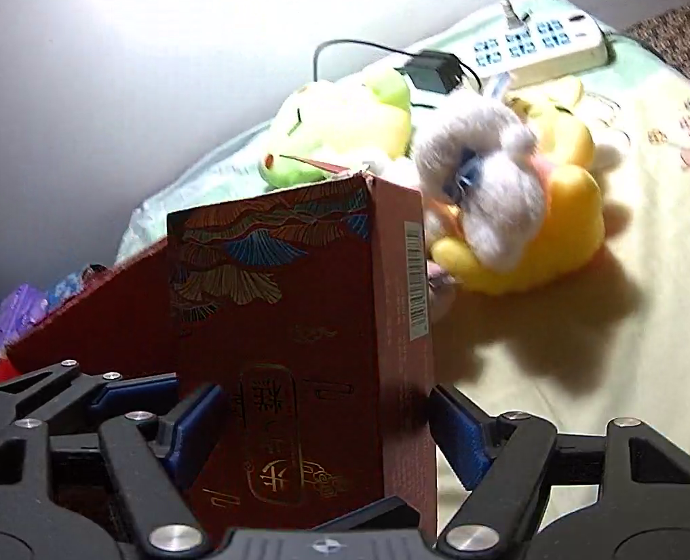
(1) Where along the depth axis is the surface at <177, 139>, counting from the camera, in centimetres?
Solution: 75.5 cm
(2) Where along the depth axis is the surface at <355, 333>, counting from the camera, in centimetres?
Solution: 11.6 cm
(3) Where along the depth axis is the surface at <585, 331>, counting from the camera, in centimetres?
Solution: 31.3 cm
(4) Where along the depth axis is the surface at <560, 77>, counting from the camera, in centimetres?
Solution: 47.7 cm
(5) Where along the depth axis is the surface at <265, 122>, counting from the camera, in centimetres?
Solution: 74.8 cm
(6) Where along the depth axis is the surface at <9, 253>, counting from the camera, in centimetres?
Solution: 86.4 cm
